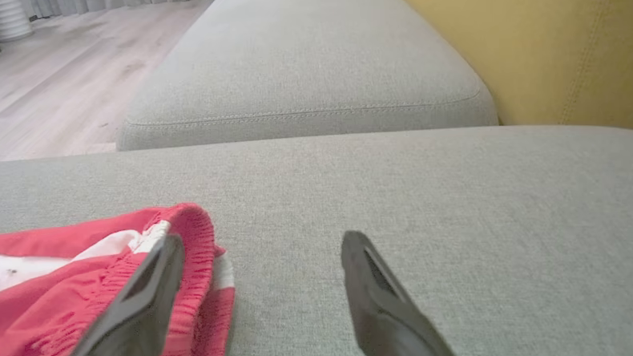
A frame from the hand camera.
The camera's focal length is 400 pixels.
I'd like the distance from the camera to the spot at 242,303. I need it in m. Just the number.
0.212
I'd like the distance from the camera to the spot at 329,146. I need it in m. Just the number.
0.383
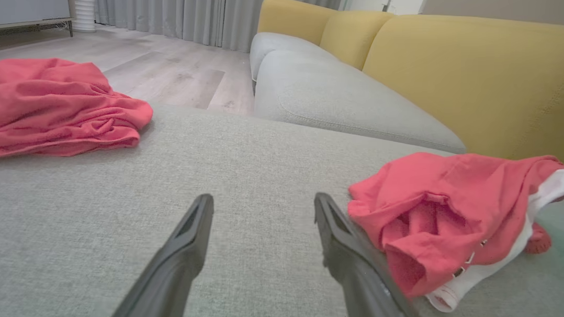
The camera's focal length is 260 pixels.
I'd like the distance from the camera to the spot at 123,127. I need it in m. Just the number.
0.253
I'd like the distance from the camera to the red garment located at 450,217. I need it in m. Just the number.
0.199
